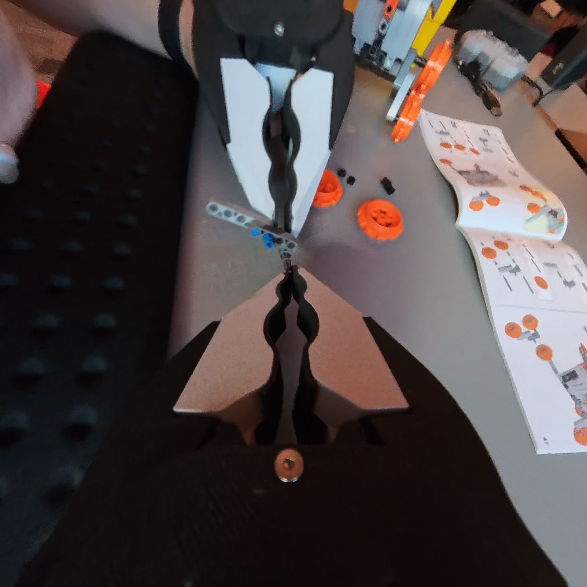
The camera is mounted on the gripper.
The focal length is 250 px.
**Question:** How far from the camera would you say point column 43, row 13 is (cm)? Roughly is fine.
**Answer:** The range from the camera to point column 43, row 13 is 21 cm.

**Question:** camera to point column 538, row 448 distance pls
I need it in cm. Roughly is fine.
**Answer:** Relative to the camera, point column 538, row 448 sits at a depth of 16 cm.

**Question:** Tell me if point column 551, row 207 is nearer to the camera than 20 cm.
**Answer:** No.

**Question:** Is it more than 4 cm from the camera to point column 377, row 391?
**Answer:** Yes.

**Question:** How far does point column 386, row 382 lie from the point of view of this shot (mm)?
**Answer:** Point column 386, row 382 is at a depth of 71 mm.

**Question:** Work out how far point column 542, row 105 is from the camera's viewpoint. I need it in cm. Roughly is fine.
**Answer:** Relative to the camera, point column 542, row 105 sits at a depth of 40 cm.

